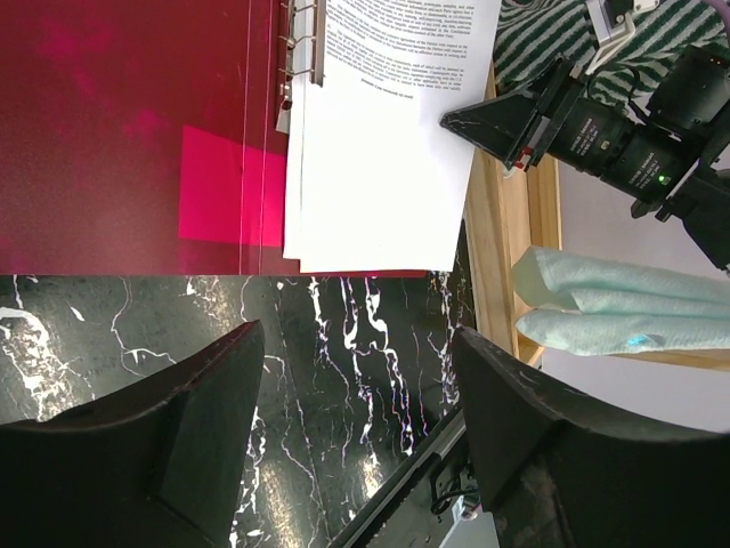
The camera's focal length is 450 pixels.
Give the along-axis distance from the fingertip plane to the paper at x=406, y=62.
36.4 cm ahead.

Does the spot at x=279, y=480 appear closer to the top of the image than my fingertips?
No.

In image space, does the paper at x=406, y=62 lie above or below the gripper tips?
The paper at x=406, y=62 appears above the gripper tips in the picture.

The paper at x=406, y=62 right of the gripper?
Yes.

